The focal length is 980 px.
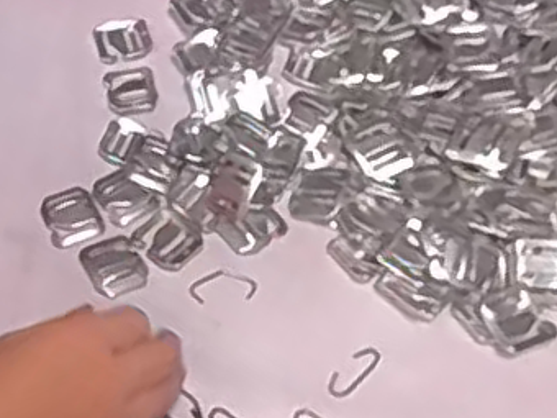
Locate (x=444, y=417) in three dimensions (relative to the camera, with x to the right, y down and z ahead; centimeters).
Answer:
(7.8, 10.3, 50.9)

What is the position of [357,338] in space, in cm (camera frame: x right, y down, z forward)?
(3.9, 6.8, 53.0)

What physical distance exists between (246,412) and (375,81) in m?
0.230

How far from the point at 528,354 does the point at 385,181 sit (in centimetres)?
11.9

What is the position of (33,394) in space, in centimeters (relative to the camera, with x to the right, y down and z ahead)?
(-10.2, 7.8, 40.0)

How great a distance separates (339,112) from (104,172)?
0.471 ft

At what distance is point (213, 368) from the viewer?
1.669ft

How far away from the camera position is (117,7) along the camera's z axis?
2.087 ft

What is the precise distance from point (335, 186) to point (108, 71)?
157mm

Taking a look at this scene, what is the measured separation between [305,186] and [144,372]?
6.96 inches

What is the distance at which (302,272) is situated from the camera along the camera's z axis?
54.8cm

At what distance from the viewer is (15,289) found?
51.8 cm

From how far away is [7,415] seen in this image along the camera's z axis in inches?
15.41

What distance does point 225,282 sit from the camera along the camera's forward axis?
0.538 metres

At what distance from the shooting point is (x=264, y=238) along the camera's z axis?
55.4 centimetres

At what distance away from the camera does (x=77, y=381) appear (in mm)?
414

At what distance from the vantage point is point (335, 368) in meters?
0.519
